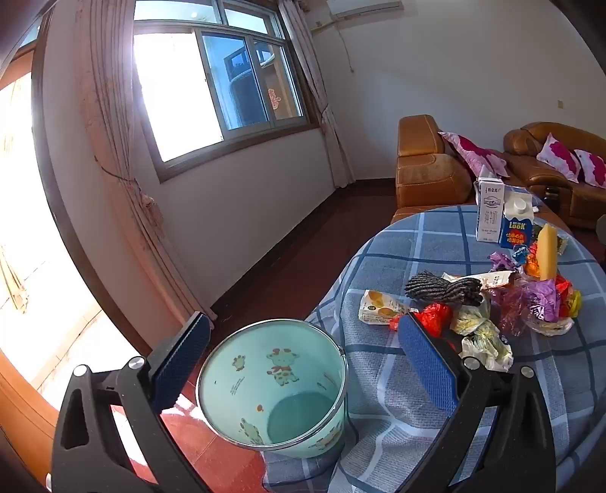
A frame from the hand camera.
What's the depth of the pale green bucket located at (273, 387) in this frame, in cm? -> 42.7 centimetres
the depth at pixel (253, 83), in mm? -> 1539 millimetres
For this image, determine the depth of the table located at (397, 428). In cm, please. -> 18.8 centimetres
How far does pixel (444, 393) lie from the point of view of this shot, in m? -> 0.059 metres
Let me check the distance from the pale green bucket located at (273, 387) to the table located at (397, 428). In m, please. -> 0.306 metres
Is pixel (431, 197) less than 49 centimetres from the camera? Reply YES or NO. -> NO
